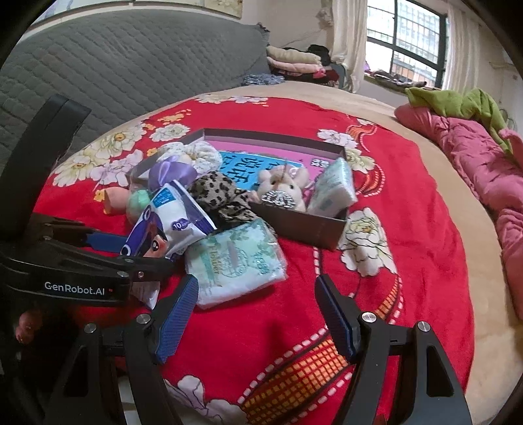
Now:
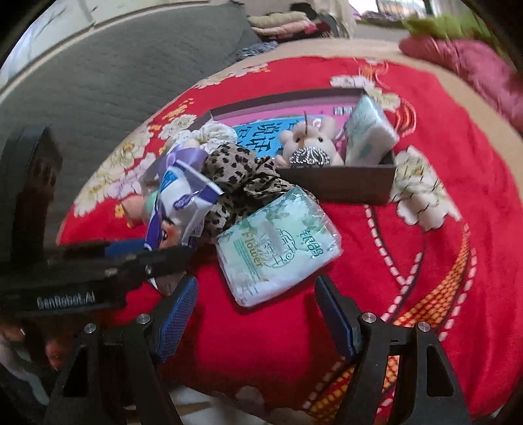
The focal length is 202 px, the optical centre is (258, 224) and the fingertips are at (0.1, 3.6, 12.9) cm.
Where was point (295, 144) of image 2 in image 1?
[270, 185]
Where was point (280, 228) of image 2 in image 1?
[239, 247]
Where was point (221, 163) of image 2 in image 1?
[207, 187]
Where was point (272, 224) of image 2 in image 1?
[233, 243]
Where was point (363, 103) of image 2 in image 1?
[336, 163]
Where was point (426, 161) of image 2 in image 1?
[378, 222]
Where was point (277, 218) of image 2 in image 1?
[239, 239]
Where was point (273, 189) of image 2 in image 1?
[242, 217]
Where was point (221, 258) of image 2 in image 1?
[187, 262]
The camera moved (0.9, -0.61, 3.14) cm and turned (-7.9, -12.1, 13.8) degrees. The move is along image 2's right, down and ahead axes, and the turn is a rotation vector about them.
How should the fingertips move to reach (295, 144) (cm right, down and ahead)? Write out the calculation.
Match in image 1: (270, 185)
Lens distortion: small
Without the rotation = (270, 185) rotated by (7.9, 12.1, -13.8) degrees = (301, 146)
Disparity in x = 301 - 295 = 6 px, too small to triangulate
Depth ≈ 15.8 cm
Right of the camera ≈ 3.1 cm
Down from the camera ≈ -6.7 cm
From the fingertips = (right, down, depth) - fingertips = (3.1, -6.7, 15.8) - (0.1, 3.6, 12.9) = (3.0, -10.3, 2.9) cm
Between the fingers? no
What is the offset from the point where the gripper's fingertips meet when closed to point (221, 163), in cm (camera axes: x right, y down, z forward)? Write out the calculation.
Match in image 1: (207, 187)
Lens distortion: small
Without the rotation = (207, 187) rotated by (7.9, 12.1, -13.8) degrees = (239, 168)
Disparity in x = 239 - 221 = 18 px
Pixels from centre = 239 - 258 = -19 px
Depth = (focal length × move right - pixels from centre × move ahead) / disparity = (202 × 0.9 - (-19) × 3.14) / 18 = (181.8 - (-59.66)) / 18 = 241.46 / 18 = 13.4 cm
Right of the camera ≈ -2.6 cm
Down from the camera ≈ -4.2 cm
From the fingertips = (right, down, depth) - fingertips = (-2.6, -4.2, 13.4) - (0.1, 3.6, 12.9) = (-2.7, -7.8, 0.5) cm
Between the fingers? no
